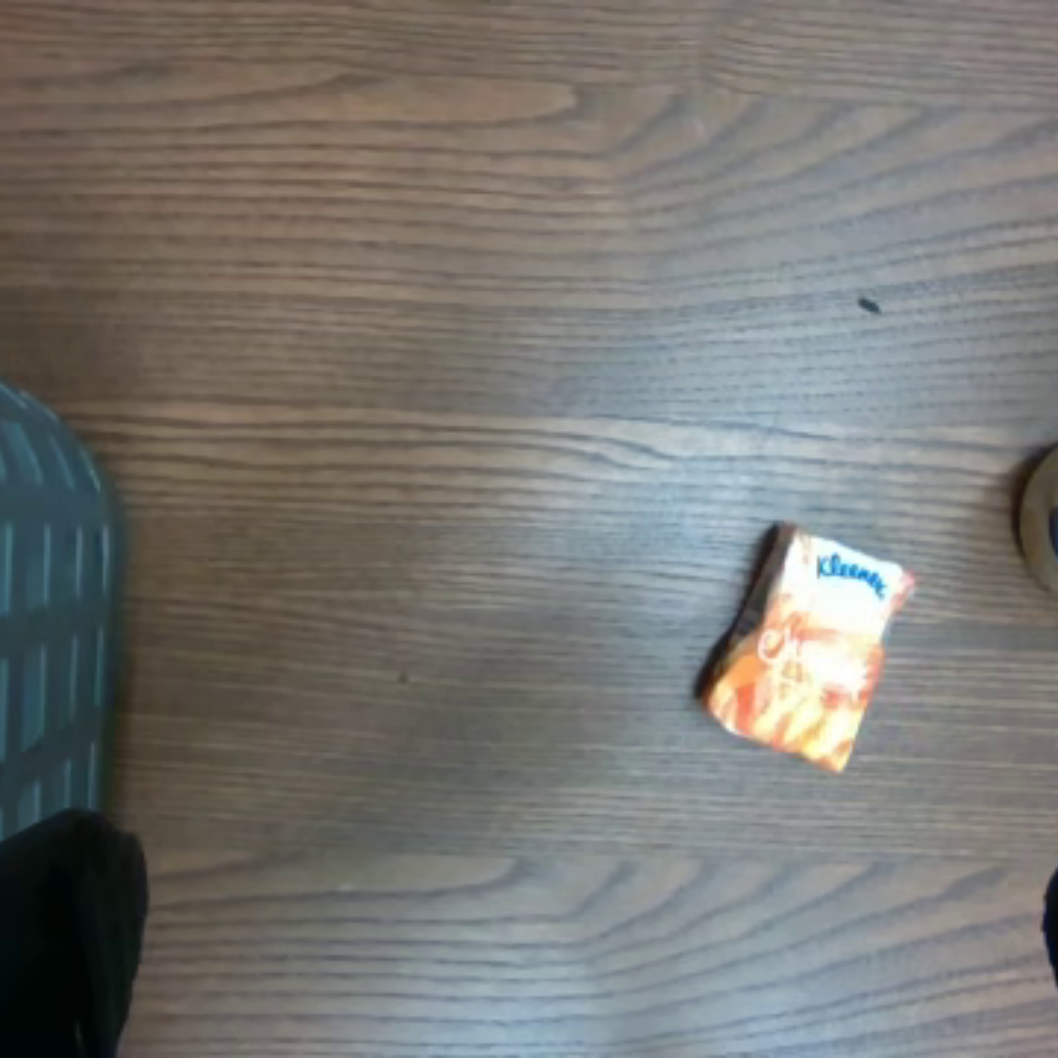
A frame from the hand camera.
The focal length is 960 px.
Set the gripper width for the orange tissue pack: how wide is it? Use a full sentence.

The width of the orange tissue pack is 5.1 centimeters.

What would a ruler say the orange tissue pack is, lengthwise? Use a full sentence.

Measured along its longest side, the orange tissue pack is about 7.2 centimeters.

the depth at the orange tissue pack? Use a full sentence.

The image puts the orange tissue pack at a depth of 32.5 centimeters.

